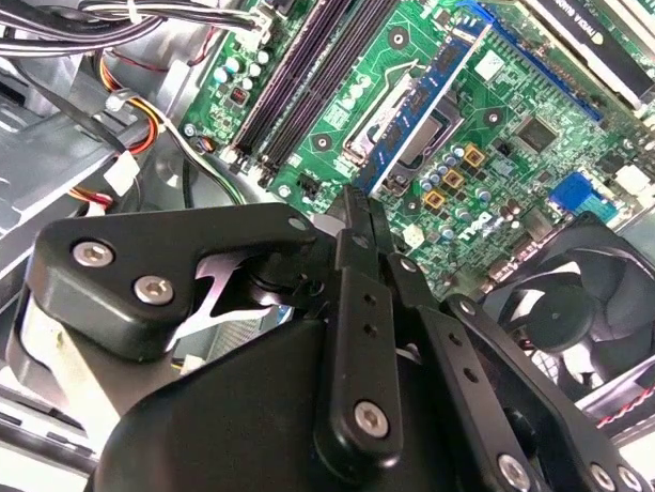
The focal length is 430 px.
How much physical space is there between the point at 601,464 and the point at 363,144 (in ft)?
0.700

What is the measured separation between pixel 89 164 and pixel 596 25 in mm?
226

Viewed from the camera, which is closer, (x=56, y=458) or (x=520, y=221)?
(x=56, y=458)

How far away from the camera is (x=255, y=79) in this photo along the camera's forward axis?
0.813ft

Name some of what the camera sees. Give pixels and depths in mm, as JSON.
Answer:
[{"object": "green motherboard", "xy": [497, 95], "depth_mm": 251}]

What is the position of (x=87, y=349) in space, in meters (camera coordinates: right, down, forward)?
(-0.041, 0.018, 0.071)

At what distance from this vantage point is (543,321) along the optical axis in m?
0.220

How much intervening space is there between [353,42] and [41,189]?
0.174 m

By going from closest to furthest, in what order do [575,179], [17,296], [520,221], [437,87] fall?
[437,87], [17,296], [575,179], [520,221]

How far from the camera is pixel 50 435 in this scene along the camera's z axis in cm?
19.8

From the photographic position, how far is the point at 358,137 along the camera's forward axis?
266 mm

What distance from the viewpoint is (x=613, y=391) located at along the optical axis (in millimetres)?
174

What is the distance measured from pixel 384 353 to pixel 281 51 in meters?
0.212

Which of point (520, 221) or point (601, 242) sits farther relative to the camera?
point (520, 221)

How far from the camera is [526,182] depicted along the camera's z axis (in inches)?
11.02

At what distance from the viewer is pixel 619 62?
17.5cm

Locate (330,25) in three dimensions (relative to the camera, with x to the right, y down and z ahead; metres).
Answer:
(0.002, -0.123, 0.233)

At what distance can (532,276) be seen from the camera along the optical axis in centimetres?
25.3
